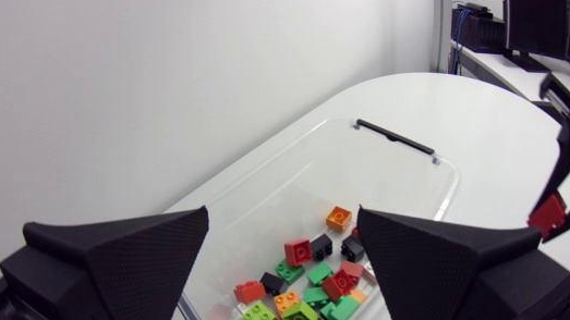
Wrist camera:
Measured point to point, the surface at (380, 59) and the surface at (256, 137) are 61.5 cm apart.
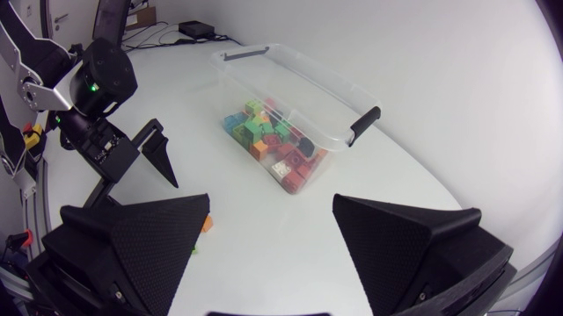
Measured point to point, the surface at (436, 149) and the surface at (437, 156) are 2.5 cm apart.
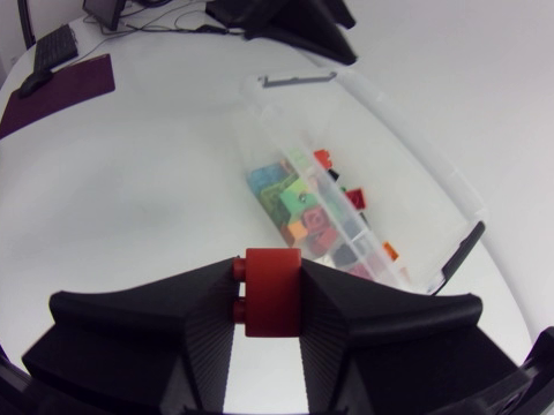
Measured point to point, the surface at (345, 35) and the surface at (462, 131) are 39.4 cm apart.
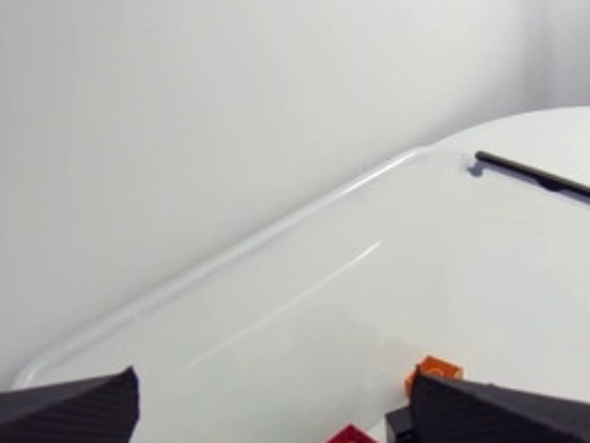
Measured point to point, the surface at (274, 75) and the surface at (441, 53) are 30.4 cm apart.
